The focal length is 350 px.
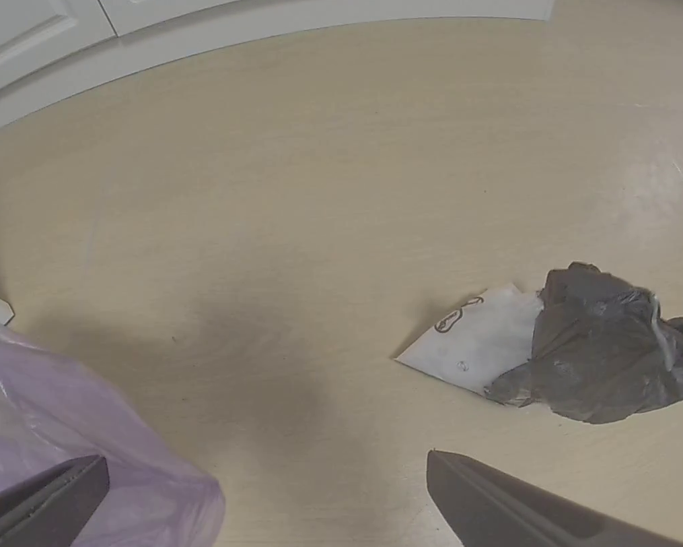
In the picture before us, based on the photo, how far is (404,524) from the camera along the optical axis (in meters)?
0.229

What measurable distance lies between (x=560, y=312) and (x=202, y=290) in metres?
0.287

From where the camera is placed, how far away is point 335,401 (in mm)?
272

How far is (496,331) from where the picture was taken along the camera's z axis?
23.7 cm

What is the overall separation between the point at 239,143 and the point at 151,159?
0.410ft

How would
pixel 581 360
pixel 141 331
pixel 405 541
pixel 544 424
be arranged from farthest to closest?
pixel 141 331, pixel 544 424, pixel 405 541, pixel 581 360

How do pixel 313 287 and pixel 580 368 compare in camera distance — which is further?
pixel 313 287

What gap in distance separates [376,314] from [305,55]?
1.435 feet

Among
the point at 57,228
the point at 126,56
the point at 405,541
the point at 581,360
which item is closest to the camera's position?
the point at 581,360

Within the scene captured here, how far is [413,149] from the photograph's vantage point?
0.398 metres

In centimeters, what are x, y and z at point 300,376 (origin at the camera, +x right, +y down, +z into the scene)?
(-3.2, 8.5, 28.1)

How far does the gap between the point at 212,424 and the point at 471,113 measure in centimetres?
46.1

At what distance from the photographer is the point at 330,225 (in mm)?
349

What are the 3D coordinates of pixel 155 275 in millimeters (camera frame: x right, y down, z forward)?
(-191, 1, 325)

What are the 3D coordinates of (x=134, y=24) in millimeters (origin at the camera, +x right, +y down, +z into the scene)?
(-319, -424, 439)

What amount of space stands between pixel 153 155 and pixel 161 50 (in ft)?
0.870

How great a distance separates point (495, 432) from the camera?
0.854 ft

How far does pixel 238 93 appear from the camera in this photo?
465mm

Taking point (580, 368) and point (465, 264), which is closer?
point (580, 368)

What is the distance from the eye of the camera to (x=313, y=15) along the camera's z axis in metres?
0.524

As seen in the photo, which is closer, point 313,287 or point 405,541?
point 405,541

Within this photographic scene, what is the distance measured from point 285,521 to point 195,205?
0.326 metres

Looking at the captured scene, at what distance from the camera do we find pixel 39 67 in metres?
0.430
